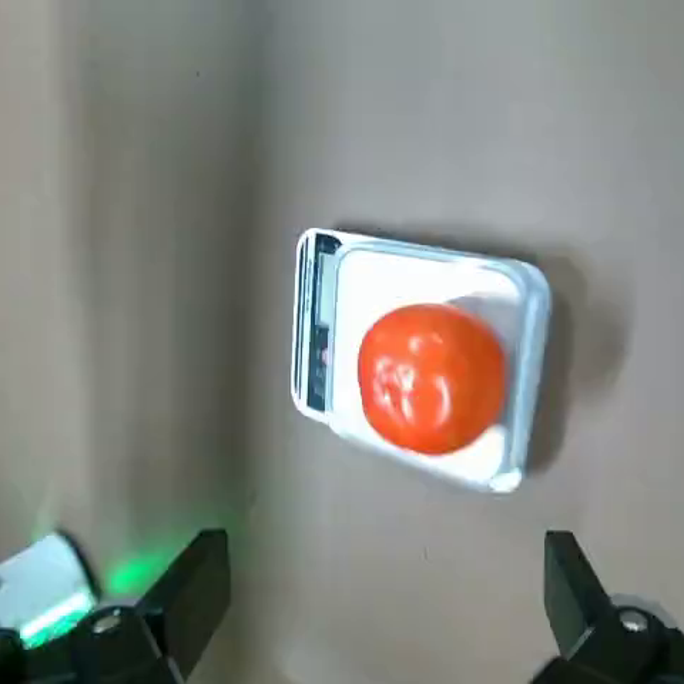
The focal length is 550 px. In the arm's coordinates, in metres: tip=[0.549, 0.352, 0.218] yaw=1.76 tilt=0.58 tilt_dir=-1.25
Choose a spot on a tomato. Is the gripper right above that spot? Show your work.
Tomato: at (433, 366)
Where the gripper would land: (601, 378)
Offset right in the picture ~ -0.060 m
Offset up in the picture ~ 0.019 m
Picture right, in the arm's axes = (cos(yaw), sin(yaw)) = (cos(1.76), sin(1.76)) = (-0.188, 0.982)
Picture up, in the arm's axes = (-sin(yaw), cos(yaw)) = (-0.982, -0.188)
Move = offset right * picture right + offset up * picture up = -0.060 * (-0.188, 0.982) + 0.019 * (-0.982, -0.188) = (-0.007, -0.062) m
Target = tip + move = (0.549, 0.352) + (-0.007, -0.062) = (0.542, 0.290) m
Distance to move = sqrt((-0.007)**2 + (-0.062)**2) = 0.062 m
Lined up (within 0.02 m)? 0.062 >= 0.02, so no
